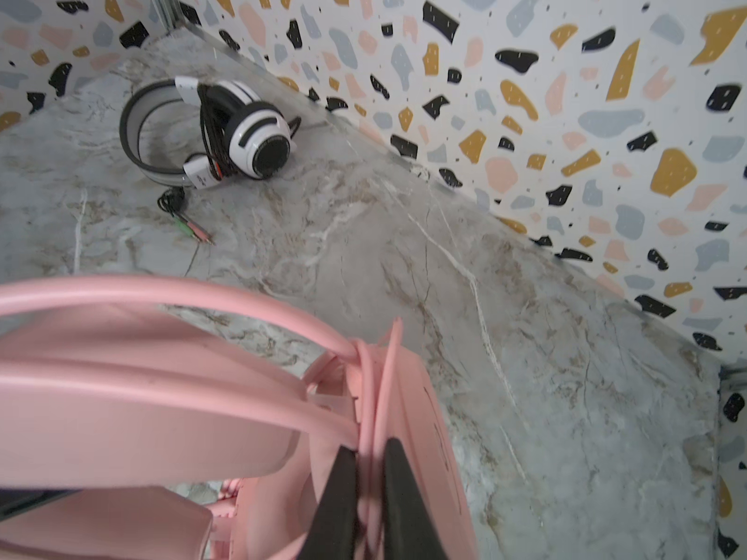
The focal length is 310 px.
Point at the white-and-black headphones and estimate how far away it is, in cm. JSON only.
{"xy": [245, 131], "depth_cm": 41.8}
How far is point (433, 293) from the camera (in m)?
0.474
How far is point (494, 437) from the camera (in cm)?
40.8
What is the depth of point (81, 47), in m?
0.545
